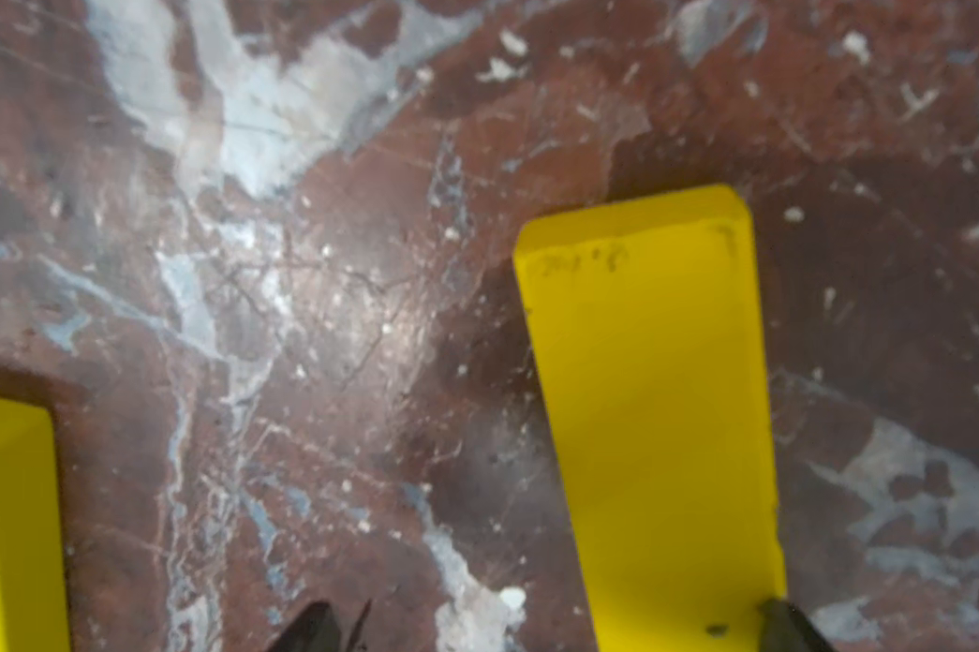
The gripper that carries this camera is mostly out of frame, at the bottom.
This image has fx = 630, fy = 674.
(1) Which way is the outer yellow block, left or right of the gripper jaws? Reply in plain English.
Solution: In the photo, the outer yellow block is found to the right of the gripper.
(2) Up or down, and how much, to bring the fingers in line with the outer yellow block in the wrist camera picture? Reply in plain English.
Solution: In the eye-in-hand camera, the up/down gap between the gripper's aim and the outer yellow block is 1.0 in up.
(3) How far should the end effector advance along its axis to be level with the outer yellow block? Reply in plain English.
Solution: Moving straight along its axis, the tool tip reaches the level of the outer yellow block after 0.2 in.
